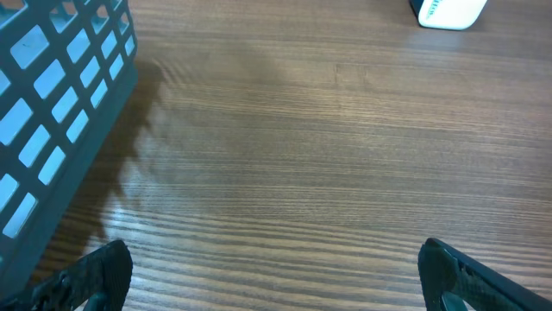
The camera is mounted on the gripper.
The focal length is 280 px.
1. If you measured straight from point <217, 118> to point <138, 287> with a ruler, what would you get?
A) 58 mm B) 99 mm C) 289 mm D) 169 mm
D) 169 mm
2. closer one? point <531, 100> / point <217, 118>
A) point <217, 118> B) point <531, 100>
A) point <217, 118>
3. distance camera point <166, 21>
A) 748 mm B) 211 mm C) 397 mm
C) 397 mm
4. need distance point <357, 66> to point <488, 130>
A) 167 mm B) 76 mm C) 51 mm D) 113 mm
A) 167 mm
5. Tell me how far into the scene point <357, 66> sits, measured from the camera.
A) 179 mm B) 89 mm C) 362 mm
C) 362 mm
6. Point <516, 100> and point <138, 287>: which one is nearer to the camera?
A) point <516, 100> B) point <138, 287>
B) point <138, 287>
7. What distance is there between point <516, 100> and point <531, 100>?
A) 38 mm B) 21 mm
B) 21 mm
